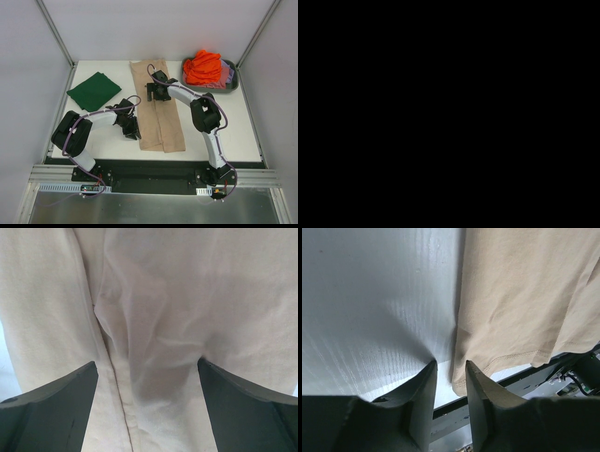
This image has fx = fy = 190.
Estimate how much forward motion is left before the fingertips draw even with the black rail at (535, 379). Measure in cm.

About 9.5 cm.

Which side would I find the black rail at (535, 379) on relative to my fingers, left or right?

Right.

